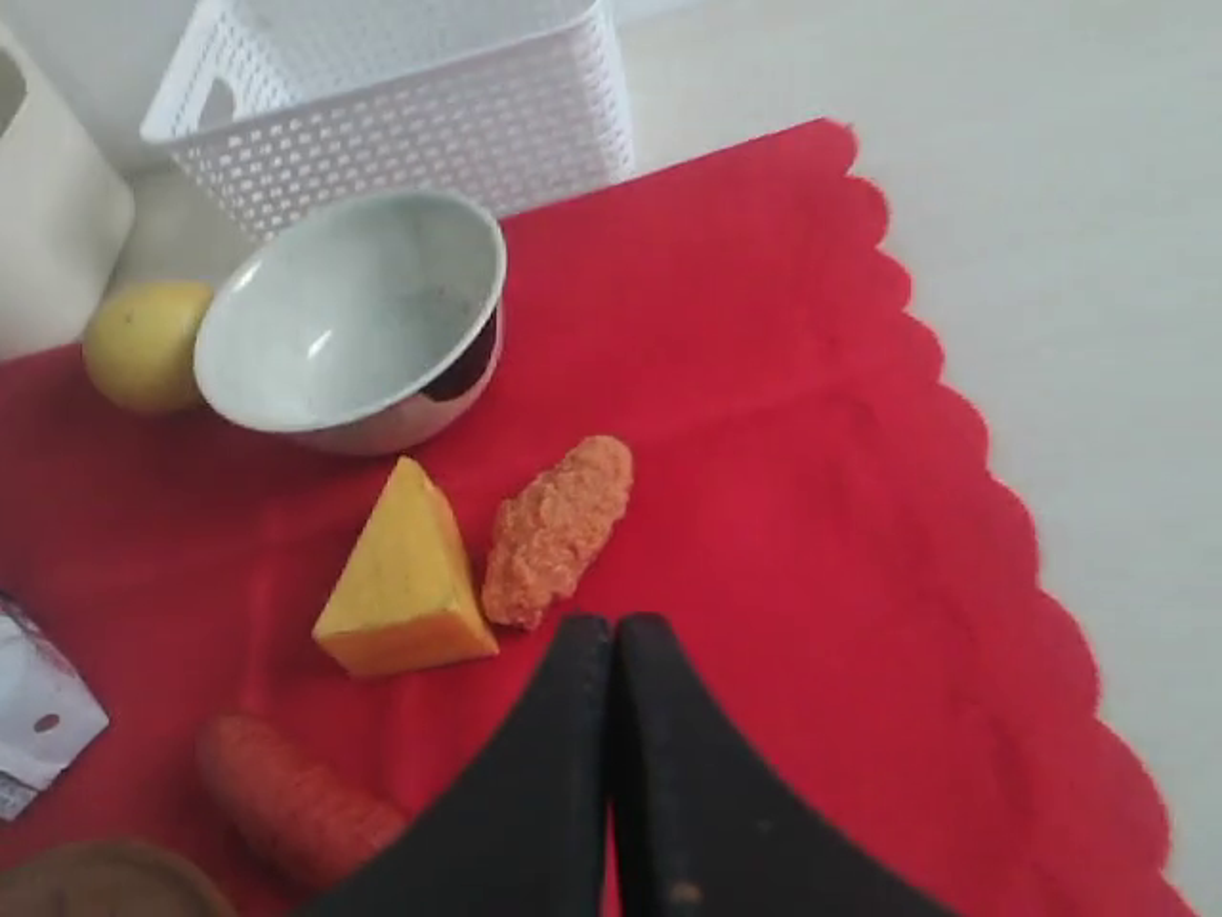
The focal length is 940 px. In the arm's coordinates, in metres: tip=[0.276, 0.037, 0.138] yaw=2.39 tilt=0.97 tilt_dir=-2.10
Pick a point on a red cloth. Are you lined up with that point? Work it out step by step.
Red cloth: pixel (804, 442)
Going straight down, the gripper lands at: (781, 872)
Error right in the image ≈ 0.020 m
Error up in the image ≈ 0.137 m
Image right, in the arm's axes = (cos(yaw), sin(yaw)) = (cos(2.39), sin(2.39)) = (-0.731, 0.683)
Image up, in the arm's axes = (-sin(yaw), cos(yaw)) = (-0.683, -0.731)
Move = error right × image right + error up × image up = 0.020 × (-0.731, 0.683) + 0.137 × (-0.683, -0.731) = (-0.108, -0.086) m
Target = tip + move = (0.276, 0.037) + (-0.108, -0.086) = (0.168, -0.049) m
Distance to move = √((-0.108)² + (-0.086)²) = 0.138 m
Lined up (within 0.02 m)? 0.138 ≥ 0.02, so no
